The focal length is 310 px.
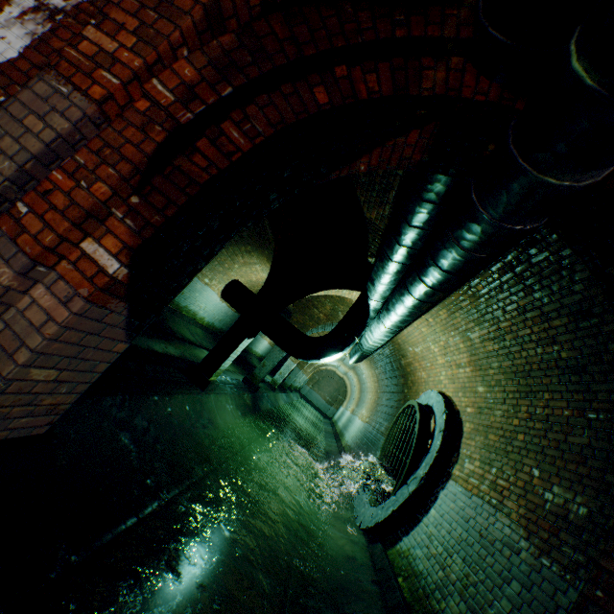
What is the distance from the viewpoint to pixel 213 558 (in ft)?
10.7

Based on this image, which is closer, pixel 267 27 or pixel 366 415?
pixel 267 27

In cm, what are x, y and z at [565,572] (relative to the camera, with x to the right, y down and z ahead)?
(222, 227, 263)

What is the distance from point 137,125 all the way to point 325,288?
5941 millimetres

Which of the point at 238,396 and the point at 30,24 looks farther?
the point at 238,396

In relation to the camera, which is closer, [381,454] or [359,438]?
[381,454]

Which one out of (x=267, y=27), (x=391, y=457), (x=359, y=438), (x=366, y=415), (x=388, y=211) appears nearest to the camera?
(x=267, y=27)

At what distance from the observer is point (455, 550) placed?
3.96 meters

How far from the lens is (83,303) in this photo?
1725mm

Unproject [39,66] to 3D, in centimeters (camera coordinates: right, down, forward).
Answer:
(-187, -168, 215)

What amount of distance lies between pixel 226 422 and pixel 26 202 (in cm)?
608

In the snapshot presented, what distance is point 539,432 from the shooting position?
12.5 feet

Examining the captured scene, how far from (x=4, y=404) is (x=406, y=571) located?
5394 millimetres

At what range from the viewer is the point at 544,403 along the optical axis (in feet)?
12.6

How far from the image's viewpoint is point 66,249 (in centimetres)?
175

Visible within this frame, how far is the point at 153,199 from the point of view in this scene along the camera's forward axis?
1883mm

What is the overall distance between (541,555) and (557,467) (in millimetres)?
899

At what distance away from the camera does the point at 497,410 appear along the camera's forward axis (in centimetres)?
483

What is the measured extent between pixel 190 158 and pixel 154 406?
3.64 meters

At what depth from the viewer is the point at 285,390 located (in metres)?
20.9

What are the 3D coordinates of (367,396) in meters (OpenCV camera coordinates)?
(3.62, 5.33, 18.25)

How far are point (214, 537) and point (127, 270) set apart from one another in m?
3.39

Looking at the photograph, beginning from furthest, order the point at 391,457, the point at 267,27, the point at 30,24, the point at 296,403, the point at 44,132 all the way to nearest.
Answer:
the point at 296,403 → the point at 391,457 → the point at 30,24 → the point at 267,27 → the point at 44,132
